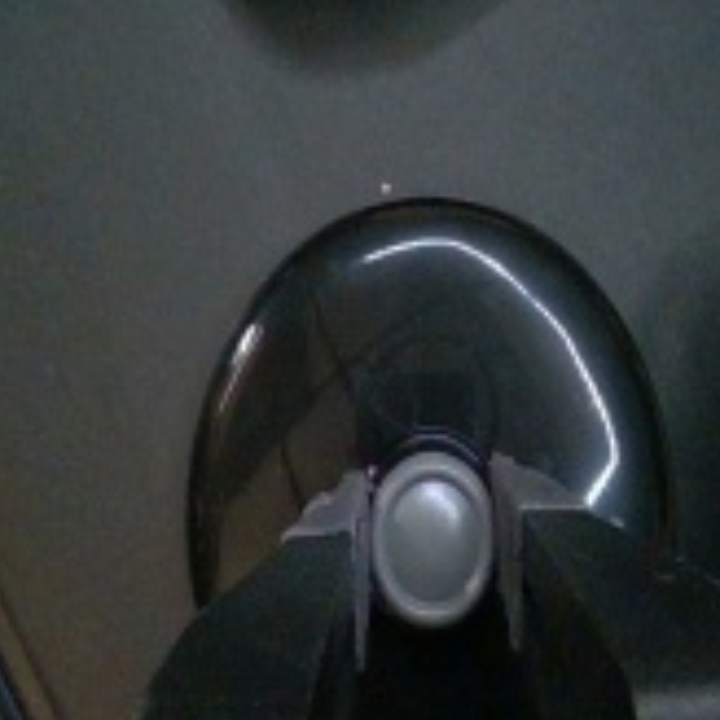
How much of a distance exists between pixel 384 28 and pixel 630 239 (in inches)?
3.14

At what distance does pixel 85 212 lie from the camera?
0.194 meters

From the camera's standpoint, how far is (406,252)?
158mm

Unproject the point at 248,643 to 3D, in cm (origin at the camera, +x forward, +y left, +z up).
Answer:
(8.3, 1.3, -2.6)

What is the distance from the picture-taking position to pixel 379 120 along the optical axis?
19.1 cm

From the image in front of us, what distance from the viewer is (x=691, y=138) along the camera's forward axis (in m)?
0.185

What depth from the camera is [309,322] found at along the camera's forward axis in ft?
0.526

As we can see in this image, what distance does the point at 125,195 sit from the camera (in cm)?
19.4

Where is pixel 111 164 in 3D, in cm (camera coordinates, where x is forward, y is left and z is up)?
(19.5, 6.8, 4.0)

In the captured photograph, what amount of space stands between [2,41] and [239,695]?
179 mm

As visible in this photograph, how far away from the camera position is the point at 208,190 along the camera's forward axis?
193mm

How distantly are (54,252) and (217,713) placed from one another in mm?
148

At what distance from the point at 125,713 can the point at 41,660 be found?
0.024 m

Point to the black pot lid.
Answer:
[428, 410]

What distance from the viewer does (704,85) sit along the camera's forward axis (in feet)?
0.610
